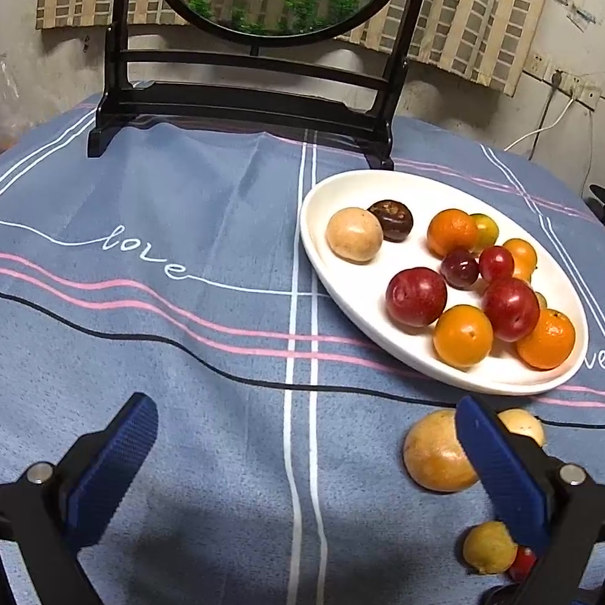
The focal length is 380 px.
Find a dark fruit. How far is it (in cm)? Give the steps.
Pixel: (415, 293)
Edge pixels: (414, 268), (418, 327)
Size in the image = sqrt((418 - 414)^2 + (327 - 268)^2) = 59 px
Actual size ≈ 3.7 cm
Distance from the camera = focal length * actual size / size in the image = 380 * 3.7 / 59 = 23.8 cm
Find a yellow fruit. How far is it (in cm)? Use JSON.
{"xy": [517, 420], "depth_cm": 17.0}
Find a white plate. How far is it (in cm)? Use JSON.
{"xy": [514, 373], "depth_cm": 22.7}
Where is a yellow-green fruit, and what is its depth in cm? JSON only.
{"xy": [490, 547], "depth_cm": 12.8}
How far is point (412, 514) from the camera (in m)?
0.156
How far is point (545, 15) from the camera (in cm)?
74.2
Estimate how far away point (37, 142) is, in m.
0.341
